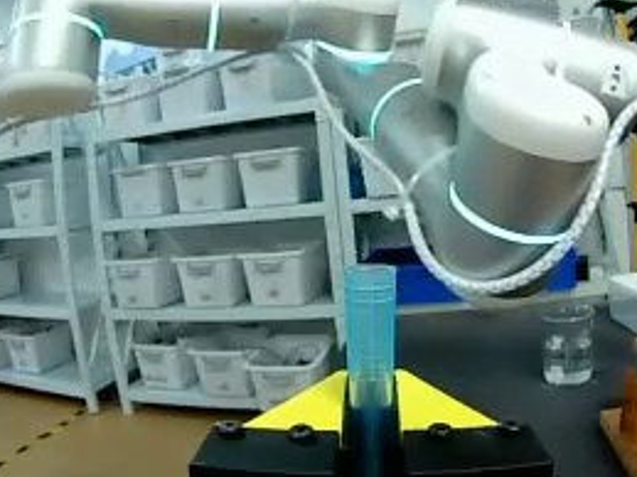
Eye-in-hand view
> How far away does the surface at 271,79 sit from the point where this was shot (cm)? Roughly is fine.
Somewhere near 209 cm.
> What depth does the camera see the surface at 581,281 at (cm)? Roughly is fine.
Maybe 189 cm.
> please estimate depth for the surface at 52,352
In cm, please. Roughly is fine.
Close to 272 cm.
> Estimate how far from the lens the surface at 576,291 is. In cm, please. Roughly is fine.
It's roughly 182 cm from the lens.
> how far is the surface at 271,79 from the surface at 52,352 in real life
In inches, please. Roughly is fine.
That's roughly 80 in.
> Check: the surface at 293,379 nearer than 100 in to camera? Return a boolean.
true
